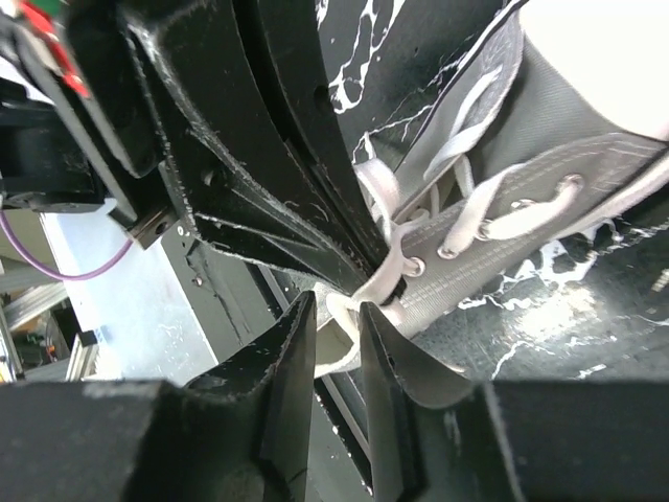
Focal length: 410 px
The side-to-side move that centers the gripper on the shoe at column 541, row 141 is 7.5 cm right.
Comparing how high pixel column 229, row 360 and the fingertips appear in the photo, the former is lower.
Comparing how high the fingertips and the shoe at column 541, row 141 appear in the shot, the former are lower.
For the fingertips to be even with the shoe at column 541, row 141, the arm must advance 4.4 cm.
